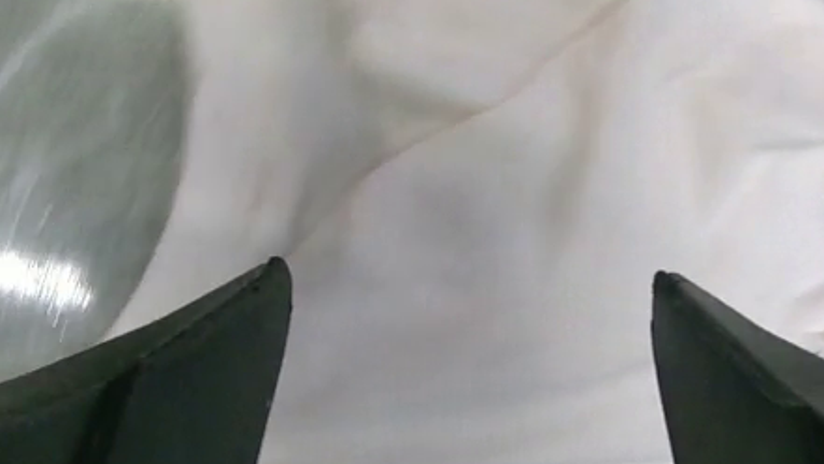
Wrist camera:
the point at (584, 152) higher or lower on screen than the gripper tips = higher
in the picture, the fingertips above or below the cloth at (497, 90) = below
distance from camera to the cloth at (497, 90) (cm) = 25.0
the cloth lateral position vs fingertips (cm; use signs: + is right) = 0.4
